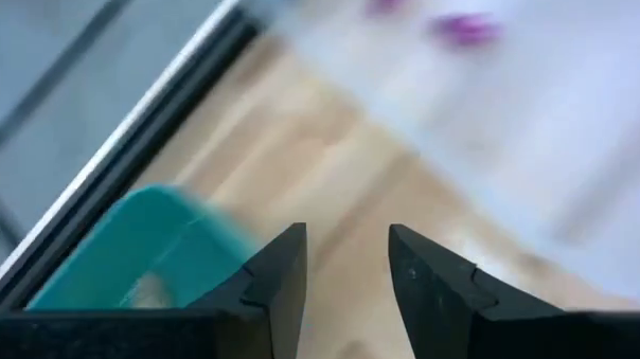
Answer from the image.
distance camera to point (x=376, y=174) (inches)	8.6
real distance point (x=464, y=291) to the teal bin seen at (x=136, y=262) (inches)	8.5
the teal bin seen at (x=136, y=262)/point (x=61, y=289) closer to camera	point (x=61, y=289)
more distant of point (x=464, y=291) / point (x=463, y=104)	point (x=463, y=104)
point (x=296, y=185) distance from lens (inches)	8.9
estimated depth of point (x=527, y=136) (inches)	8.2
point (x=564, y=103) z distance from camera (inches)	8.1
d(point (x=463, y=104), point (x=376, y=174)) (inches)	2.7
